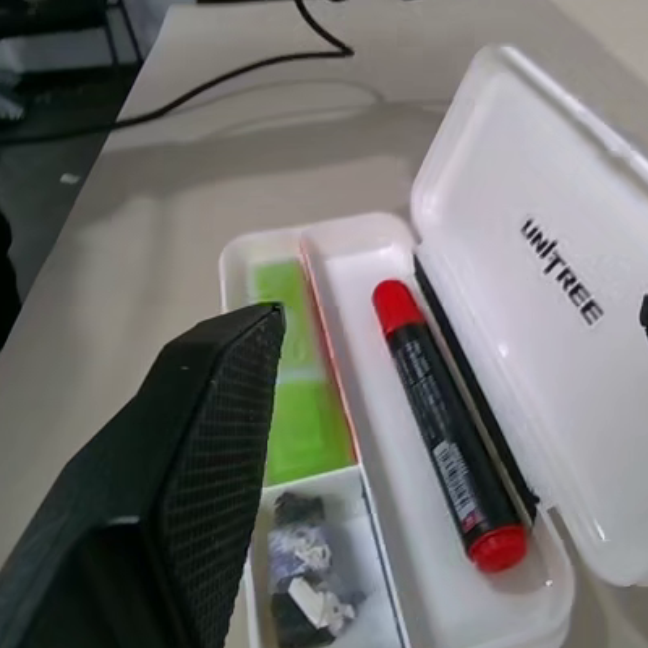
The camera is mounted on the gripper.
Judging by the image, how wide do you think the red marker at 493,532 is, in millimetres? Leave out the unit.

16

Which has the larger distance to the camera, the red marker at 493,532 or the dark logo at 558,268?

dark logo

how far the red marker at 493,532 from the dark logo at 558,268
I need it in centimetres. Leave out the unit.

8.5

